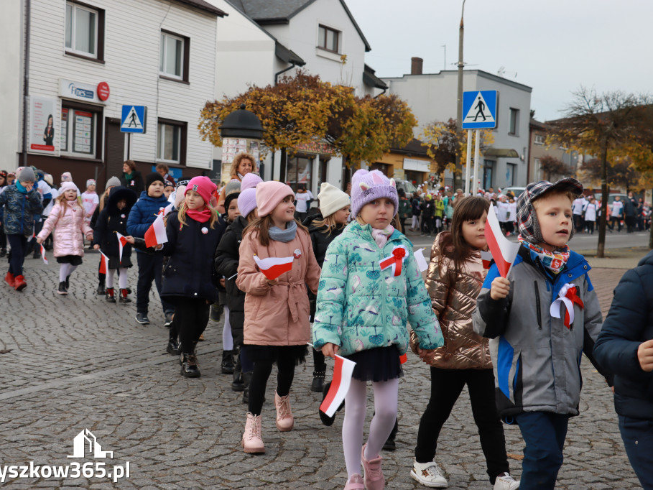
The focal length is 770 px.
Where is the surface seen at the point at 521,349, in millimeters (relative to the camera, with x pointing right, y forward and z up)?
(853, 3351, -456)

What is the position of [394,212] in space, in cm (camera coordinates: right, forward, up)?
(39, 438, 19)

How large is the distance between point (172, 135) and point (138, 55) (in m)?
3.23

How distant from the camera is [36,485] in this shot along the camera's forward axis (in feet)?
13.9

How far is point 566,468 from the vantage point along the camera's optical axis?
184 inches

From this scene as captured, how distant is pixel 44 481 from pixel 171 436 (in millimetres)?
1022

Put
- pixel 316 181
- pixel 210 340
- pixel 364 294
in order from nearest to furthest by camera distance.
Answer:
pixel 364 294, pixel 210 340, pixel 316 181

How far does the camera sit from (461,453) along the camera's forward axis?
16.1 feet

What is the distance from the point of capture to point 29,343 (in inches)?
326

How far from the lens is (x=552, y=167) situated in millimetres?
55352

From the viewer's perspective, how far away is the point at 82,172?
24.4 m

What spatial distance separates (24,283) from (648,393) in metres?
10.9

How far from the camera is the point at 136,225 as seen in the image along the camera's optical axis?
8.92 m

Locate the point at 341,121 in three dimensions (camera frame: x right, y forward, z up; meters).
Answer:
(0.52, 26.37, 4.21)

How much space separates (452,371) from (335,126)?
2279cm

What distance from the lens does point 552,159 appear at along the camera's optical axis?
55165 mm

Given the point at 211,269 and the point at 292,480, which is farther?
the point at 211,269

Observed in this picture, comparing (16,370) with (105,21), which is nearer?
(16,370)

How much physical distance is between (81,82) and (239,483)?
22.3m

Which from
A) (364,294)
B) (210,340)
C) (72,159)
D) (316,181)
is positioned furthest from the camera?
(316,181)

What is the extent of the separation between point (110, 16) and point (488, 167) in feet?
108

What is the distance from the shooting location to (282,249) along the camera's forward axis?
520 cm

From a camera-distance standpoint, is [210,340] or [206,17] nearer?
[210,340]
